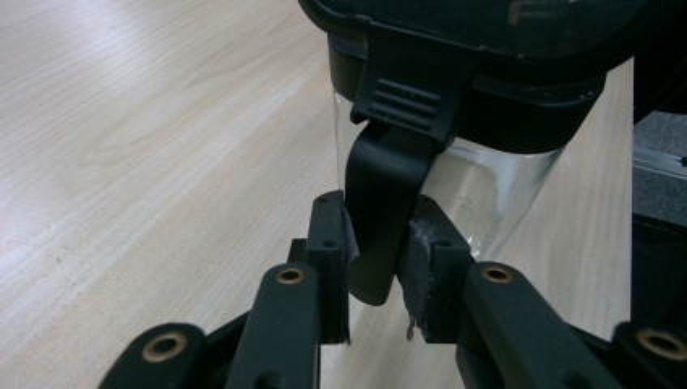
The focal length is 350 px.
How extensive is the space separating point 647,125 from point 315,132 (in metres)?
1.350

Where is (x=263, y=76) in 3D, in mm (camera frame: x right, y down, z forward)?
(-55, -80, 238)

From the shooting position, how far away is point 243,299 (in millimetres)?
138

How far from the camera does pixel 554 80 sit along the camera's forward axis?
0.213 ft

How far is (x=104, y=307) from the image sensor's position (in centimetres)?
13.7

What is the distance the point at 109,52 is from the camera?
26.4 centimetres

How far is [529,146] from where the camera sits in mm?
81

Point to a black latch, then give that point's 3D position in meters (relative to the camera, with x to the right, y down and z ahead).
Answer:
(381, 201), at (0.008, 0.002, 0.078)

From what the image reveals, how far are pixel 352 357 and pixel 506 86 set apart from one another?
0.328ft

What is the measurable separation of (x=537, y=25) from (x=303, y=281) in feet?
0.205

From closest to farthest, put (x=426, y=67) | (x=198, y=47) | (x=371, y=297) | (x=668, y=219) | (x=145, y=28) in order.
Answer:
(x=426, y=67) < (x=371, y=297) < (x=198, y=47) < (x=145, y=28) < (x=668, y=219)

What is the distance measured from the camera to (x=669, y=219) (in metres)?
0.929

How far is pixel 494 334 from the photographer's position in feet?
0.188

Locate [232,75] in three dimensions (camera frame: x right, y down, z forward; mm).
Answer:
(-76, -82, 241)

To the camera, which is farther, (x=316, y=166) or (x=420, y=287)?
(x=316, y=166)

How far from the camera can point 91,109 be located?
0.714ft

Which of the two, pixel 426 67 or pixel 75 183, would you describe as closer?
pixel 426 67

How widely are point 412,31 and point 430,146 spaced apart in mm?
23

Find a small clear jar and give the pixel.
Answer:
(488, 190)
